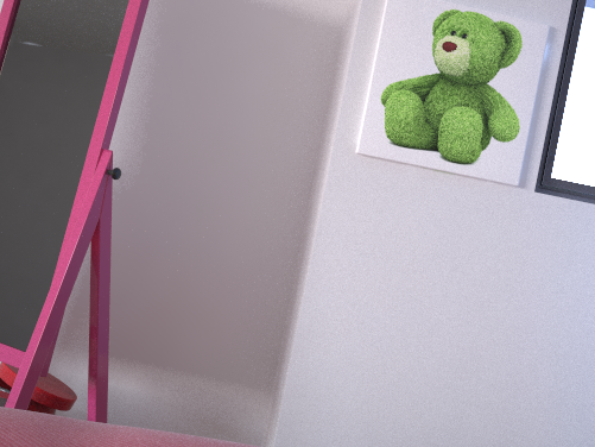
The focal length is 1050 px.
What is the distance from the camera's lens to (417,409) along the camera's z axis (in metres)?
2.82

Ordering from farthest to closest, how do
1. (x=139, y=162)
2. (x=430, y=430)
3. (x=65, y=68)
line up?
(x=139, y=162)
(x=430, y=430)
(x=65, y=68)

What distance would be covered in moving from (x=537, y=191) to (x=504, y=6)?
51 cm

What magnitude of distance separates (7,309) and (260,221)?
814 millimetres

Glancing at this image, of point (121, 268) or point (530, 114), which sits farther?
point (121, 268)

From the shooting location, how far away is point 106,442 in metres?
1.63

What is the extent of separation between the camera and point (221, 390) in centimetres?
314

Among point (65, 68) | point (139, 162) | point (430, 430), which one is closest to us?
point (65, 68)

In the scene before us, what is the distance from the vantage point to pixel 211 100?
309 centimetres

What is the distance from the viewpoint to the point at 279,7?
309cm

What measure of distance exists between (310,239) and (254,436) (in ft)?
2.20

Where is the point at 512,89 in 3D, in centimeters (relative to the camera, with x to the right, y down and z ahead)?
(57, -36, 277)

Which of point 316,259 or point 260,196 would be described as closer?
point 316,259

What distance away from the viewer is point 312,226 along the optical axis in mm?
2887

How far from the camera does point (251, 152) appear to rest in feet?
10.2

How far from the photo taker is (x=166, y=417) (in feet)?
10.3

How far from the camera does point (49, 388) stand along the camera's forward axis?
8.81 feet

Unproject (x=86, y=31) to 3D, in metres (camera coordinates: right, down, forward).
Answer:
(-0.51, -0.47, 2.62)

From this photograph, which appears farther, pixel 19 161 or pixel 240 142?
pixel 240 142

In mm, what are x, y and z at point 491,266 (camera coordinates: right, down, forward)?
(523, 117, 2810)

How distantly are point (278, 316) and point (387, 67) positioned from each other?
846 mm

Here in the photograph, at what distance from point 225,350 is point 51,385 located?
58 cm

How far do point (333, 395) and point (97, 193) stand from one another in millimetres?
826
